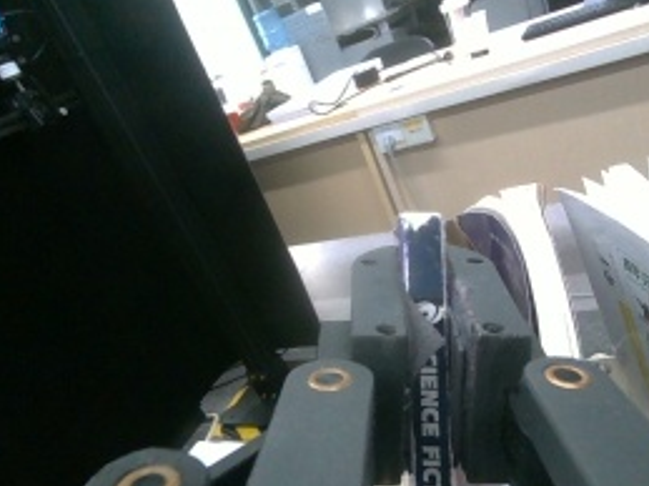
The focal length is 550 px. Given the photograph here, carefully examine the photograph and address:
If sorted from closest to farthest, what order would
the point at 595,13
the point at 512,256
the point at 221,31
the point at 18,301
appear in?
the point at 512,256 < the point at 18,301 < the point at 595,13 < the point at 221,31

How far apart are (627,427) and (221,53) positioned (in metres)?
4.488

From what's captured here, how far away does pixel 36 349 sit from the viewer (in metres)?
1.275

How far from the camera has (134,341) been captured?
1.478 m

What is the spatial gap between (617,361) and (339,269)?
2102 millimetres

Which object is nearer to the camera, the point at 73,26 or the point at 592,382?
the point at 592,382

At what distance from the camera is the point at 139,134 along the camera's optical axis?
1405mm

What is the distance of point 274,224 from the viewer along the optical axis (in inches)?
58.89

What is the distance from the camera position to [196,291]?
1654mm

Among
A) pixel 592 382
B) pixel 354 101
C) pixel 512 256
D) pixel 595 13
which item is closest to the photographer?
pixel 592 382

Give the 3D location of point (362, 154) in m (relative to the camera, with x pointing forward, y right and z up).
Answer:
(1.641, 0.116, 0.266)

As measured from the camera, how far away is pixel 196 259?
1528 millimetres

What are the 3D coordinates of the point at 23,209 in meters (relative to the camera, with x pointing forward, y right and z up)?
(1.287, -0.676, 0.076)

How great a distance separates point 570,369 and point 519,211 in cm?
16.0

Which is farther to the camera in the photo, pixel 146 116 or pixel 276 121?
pixel 276 121

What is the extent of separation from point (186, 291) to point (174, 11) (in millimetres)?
755

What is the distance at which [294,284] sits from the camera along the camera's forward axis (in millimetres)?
1569

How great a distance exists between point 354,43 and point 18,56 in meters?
3.575

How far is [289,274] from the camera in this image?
1557 millimetres

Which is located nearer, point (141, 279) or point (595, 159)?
point (595, 159)

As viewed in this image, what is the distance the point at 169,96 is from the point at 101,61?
0.166 metres

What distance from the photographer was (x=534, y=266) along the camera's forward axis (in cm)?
17.9

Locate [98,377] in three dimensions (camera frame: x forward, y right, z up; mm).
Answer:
(1392, -557, -334)
